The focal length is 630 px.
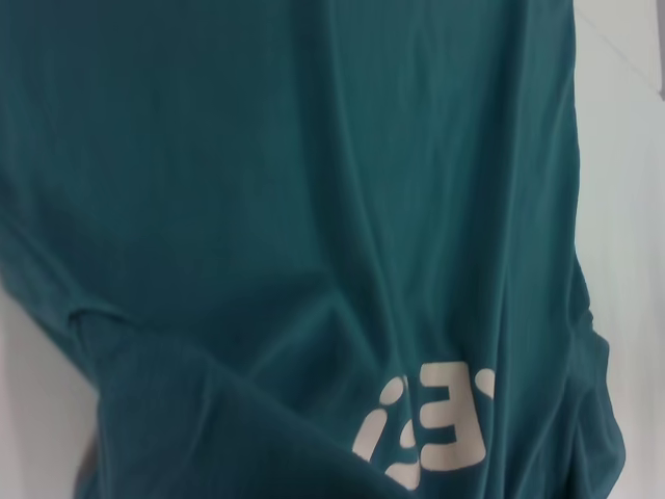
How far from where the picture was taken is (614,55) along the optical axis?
0.646m

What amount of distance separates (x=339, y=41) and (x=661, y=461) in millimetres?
542

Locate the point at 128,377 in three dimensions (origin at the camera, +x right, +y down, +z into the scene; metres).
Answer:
(-0.061, 0.038, 0.197)

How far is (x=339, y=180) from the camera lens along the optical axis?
0.282m

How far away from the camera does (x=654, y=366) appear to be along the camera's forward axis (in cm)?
63.4

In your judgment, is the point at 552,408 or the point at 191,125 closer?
the point at 191,125

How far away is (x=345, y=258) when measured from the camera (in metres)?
0.278

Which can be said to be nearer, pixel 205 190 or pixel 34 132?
pixel 34 132

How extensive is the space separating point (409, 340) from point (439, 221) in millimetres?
73

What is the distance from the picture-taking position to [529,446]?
0.387m

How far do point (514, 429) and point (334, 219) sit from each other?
19.7cm

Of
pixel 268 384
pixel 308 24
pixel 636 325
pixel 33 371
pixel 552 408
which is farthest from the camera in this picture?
pixel 636 325

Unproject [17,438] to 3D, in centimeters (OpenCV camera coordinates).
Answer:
(-8.6, 5.2, 17.9)

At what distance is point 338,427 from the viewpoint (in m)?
0.254

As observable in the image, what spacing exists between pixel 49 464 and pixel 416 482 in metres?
0.181

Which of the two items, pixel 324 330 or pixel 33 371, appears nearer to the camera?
pixel 33 371

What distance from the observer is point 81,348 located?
193 mm

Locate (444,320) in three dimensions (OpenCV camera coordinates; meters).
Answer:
(0.064, 0.036, 0.342)

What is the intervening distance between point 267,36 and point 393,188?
101mm

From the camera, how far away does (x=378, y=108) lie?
0.324m

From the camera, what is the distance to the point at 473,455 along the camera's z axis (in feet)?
1.039

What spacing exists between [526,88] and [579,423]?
0.760ft

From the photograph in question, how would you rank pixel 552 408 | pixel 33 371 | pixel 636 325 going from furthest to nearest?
1. pixel 636 325
2. pixel 552 408
3. pixel 33 371
